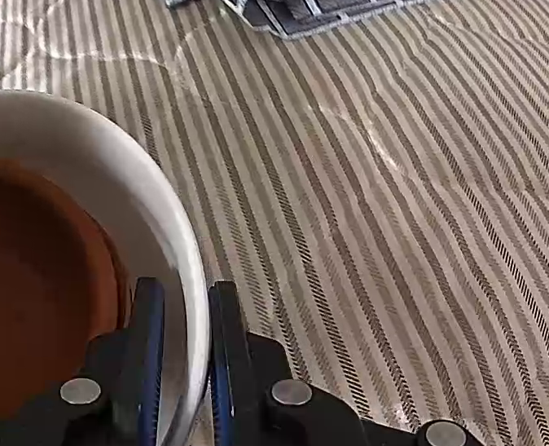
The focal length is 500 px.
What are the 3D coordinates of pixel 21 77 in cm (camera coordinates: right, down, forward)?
(-14.5, -8.3, 25.4)

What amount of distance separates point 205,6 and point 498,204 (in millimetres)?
194

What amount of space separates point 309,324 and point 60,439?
13.2 centimetres

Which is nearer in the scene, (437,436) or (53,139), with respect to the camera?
(437,436)

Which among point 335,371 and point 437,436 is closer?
point 437,436

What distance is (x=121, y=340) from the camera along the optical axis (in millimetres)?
95

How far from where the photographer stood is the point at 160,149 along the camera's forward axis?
0.747ft

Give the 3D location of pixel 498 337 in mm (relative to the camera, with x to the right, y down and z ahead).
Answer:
(90, 46, 183)

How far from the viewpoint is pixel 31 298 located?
0.387 ft

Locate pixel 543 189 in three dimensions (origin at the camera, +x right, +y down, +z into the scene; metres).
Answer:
(0.129, -0.012, 0.213)

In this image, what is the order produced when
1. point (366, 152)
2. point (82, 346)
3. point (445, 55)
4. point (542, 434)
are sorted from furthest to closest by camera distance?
point (445, 55) > point (366, 152) > point (542, 434) > point (82, 346)

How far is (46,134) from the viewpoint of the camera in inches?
4.79

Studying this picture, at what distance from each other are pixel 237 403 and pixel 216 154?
6.19 inches

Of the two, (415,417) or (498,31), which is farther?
(498,31)

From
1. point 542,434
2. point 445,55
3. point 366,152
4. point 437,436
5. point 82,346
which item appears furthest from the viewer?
point 445,55

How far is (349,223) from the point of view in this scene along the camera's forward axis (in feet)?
0.684

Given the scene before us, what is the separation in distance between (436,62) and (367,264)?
0.120m

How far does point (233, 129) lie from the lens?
9.10 inches

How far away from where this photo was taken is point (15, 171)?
0.373 feet

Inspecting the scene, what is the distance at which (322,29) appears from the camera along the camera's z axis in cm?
25.8

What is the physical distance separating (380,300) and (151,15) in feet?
0.677

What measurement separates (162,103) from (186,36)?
0.051 metres

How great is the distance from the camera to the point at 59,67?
0.256m
